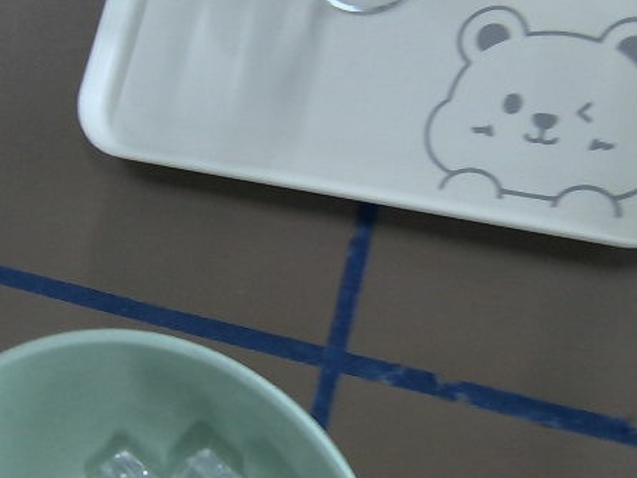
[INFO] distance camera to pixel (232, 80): 13.6 inches
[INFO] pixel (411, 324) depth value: 11.8 inches
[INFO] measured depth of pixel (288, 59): 13.4 inches
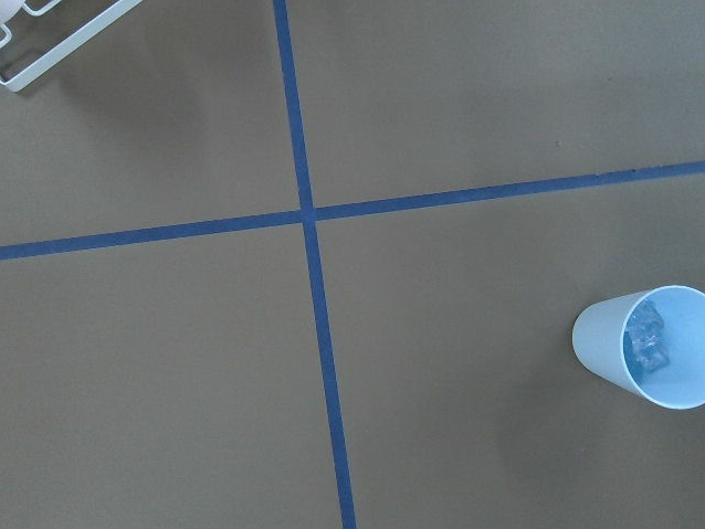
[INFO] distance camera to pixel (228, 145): 15.4 inches
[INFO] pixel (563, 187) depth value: 16.1 inches
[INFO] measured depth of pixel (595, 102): 16.3 inches
